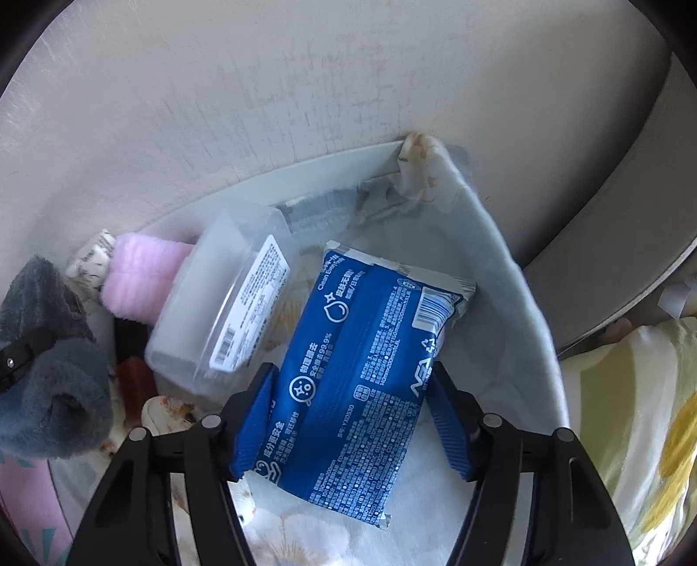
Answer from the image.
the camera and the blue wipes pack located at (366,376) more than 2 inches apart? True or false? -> True
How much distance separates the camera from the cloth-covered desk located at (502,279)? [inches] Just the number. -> 4.3
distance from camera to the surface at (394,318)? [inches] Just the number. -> 3.9
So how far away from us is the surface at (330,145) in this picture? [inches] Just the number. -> 6.2
